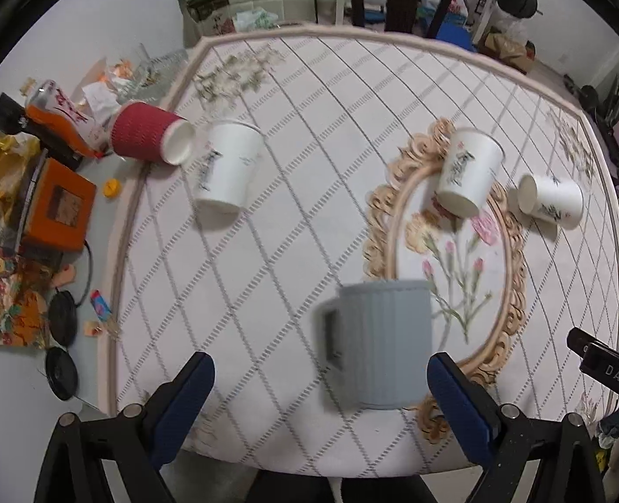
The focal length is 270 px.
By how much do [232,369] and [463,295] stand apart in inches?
10.56

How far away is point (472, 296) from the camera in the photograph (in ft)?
0.861

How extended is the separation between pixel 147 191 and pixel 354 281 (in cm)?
30.5

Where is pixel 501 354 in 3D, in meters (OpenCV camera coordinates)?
(0.228, 0.118, 0.242)

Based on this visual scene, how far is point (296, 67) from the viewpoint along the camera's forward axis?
36.2cm

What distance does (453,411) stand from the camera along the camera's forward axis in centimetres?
7.6

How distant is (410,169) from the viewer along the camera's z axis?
30.4 centimetres

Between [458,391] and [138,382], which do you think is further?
[138,382]

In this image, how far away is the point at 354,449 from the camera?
0.231 m

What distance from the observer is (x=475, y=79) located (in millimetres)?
344

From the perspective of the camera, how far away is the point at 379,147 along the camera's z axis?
1.029 feet

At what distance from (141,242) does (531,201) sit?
50.7 cm

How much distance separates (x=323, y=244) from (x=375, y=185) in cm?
9.5

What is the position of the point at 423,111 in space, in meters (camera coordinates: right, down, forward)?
(0.161, -0.206, 0.326)

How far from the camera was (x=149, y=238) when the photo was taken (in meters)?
0.309

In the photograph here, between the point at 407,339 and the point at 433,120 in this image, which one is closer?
the point at 407,339

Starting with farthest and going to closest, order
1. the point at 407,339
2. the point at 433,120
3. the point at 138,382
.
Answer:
1. the point at 433,120
2. the point at 138,382
3. the point at 407,339

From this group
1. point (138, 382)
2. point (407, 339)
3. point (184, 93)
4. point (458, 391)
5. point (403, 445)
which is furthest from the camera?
point (184, 93)

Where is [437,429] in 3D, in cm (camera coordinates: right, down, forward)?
(14.4, 19.7, 22.8)

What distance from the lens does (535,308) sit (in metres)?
0.250

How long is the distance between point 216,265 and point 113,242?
18.2 centimetres

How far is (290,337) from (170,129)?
28.7 cm

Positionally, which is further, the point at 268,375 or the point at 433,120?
the point at 433,120
